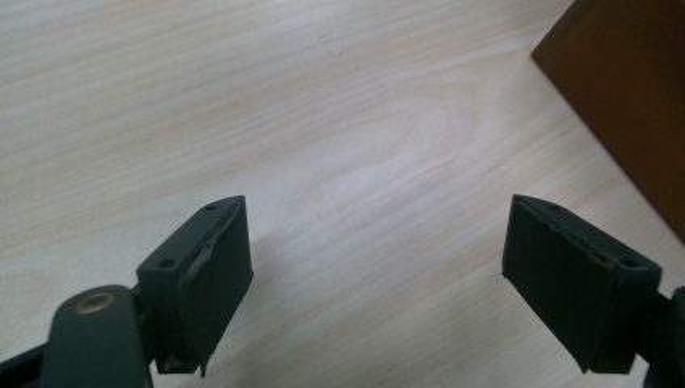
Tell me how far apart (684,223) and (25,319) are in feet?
0.750

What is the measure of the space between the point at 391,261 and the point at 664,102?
10.8 centimetres

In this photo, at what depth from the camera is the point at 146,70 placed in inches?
5.50

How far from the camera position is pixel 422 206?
0.430ft

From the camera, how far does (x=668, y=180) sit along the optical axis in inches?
5.06

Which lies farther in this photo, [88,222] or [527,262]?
[88,222]

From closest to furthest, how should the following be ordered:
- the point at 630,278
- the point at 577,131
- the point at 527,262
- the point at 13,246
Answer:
the point at 630,278 → the point at 527,262 → the point at 13,246 → the point at 577,131

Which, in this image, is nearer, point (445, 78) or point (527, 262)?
point (527, 262)

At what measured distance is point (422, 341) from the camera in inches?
4.59

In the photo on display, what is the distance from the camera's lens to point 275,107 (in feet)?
0.457

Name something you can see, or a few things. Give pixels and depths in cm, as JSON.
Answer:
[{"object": "box", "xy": [624, 89], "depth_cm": 12.8}]

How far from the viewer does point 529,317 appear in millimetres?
121

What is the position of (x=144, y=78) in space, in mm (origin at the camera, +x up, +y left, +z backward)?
(46, 79, -138)

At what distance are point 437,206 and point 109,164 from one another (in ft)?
0.398

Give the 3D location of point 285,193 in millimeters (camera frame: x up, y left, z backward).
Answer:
(0, 21, -129)

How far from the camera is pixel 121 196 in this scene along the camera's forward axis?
12.4 centimetres

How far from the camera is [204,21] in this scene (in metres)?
0.149

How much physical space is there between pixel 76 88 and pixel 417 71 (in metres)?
0.137
